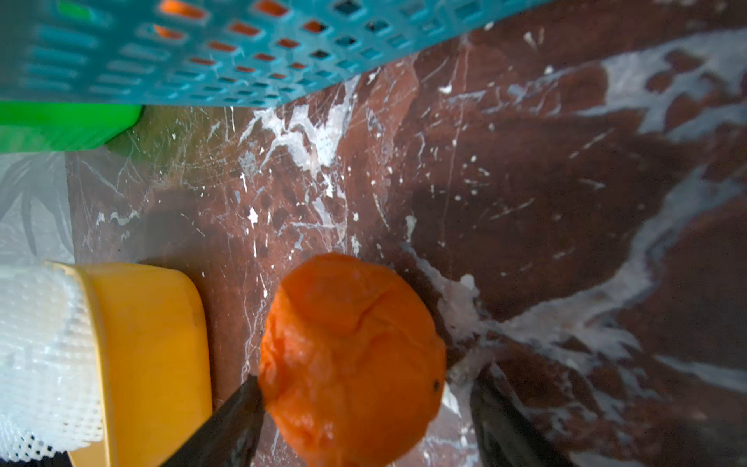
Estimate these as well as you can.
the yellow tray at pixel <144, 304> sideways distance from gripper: Left: 149 mm
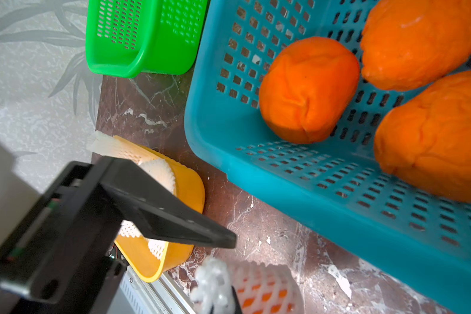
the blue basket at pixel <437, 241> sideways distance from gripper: Right: 86 mm
